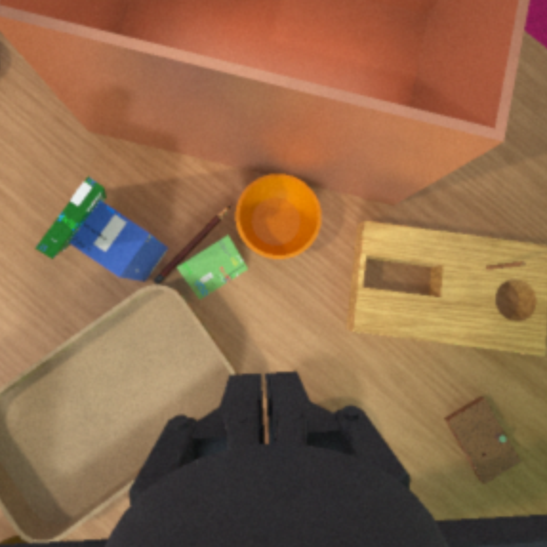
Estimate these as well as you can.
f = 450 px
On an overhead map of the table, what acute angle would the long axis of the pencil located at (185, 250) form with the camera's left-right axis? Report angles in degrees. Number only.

47

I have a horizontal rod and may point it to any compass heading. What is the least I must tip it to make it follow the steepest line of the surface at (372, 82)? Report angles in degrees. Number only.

0

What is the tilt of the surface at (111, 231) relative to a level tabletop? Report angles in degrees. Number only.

0

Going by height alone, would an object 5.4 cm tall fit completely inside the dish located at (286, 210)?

No.

